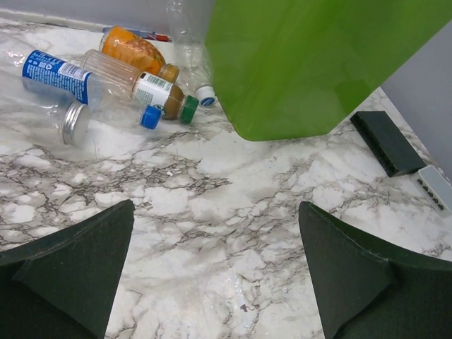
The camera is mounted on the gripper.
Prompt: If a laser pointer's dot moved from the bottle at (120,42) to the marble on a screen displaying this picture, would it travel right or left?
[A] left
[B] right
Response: [B] right

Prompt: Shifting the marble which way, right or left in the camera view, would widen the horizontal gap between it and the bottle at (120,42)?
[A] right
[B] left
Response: [A] right

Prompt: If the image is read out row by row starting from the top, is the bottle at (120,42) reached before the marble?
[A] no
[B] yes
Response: [B] yes

